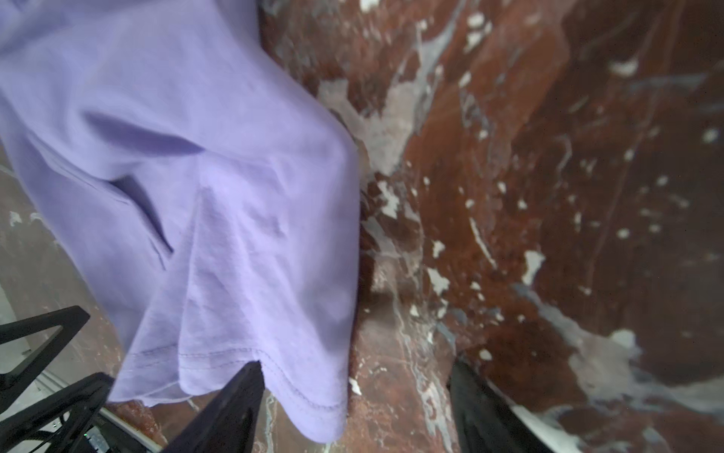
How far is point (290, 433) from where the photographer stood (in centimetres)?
15.5

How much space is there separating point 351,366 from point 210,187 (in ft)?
0.334

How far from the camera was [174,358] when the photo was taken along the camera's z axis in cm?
13.1

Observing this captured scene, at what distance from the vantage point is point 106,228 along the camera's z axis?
166mm

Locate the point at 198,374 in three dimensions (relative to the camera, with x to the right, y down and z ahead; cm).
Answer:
(-7.8, 7.0, 12.9)

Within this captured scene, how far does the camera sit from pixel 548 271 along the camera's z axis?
7.5 cm

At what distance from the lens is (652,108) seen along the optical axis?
0.058m

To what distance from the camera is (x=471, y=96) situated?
7.3 cm

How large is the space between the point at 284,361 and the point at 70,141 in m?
0.110

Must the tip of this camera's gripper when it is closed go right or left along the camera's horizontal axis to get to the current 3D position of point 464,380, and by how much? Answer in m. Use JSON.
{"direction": "right", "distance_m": 0.036}

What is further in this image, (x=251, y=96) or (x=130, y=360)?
(x=130, y=360)

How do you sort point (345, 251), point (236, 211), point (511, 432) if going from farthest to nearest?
point (236, 211) > point (345, 251) > point (511, 432)

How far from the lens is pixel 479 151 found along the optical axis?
0.075 m

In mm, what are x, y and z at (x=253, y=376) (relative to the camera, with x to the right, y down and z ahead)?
(-33, 46, 85)

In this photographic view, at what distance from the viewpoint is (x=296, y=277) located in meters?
0.105

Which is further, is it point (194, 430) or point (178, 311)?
point (178, 311)

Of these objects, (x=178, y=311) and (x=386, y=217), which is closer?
(x=386, y=217)

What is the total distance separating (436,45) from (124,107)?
0.088m

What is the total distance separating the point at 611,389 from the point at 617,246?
42mm

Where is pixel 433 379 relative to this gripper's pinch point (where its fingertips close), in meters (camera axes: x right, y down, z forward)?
(0.033, 0.006, 0.007)

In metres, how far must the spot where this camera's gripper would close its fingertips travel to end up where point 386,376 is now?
0.026

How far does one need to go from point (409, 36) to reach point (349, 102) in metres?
0.025

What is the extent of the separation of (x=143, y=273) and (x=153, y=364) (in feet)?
0.222

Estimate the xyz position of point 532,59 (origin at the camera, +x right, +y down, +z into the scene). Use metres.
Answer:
(0.046, -0.040, 0.065)

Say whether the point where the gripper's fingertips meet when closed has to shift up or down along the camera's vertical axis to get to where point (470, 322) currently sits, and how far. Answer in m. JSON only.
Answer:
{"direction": "up", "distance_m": 0.019}

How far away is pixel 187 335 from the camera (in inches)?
4.94

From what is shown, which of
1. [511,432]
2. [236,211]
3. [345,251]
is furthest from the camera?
[236,211]
